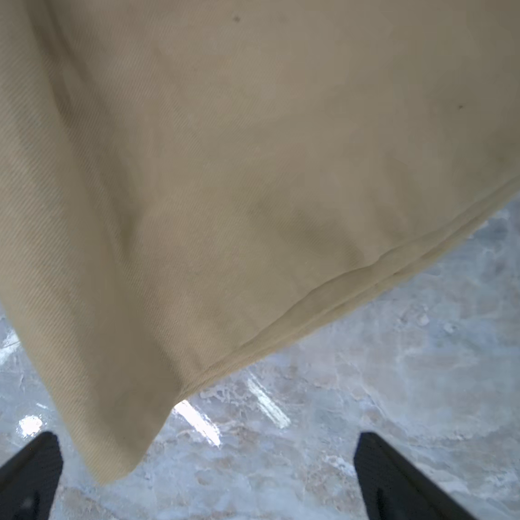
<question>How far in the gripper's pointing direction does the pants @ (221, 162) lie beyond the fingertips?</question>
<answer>10.3 cm</answer>
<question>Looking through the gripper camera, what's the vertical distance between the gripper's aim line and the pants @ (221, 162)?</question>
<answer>up 6.3 cm</answer>
